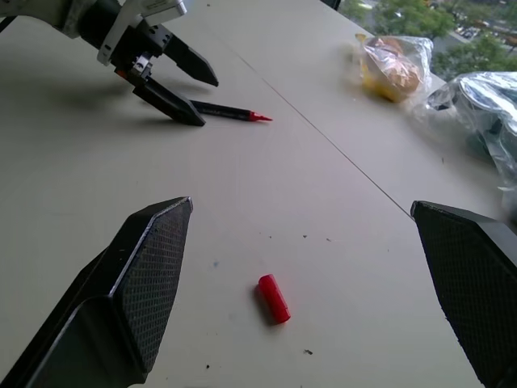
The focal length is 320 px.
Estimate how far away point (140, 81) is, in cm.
29.8
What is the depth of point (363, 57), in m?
0.486
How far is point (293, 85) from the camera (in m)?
0.456
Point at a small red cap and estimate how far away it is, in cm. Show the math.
Position in the image: (268, 286)
Edges: (263, 276), (285, 321)
Size in pixels = √((285 − 263)² + (321 − 276)²) = 50 px
Physical size ≈ 3.4 cm
Distance from the camera = focal length × physical size / size in pixels = 320 × 3.4 / 50 = 21.8 cm
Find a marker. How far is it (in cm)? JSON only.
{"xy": [205, 108], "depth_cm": 35.2}
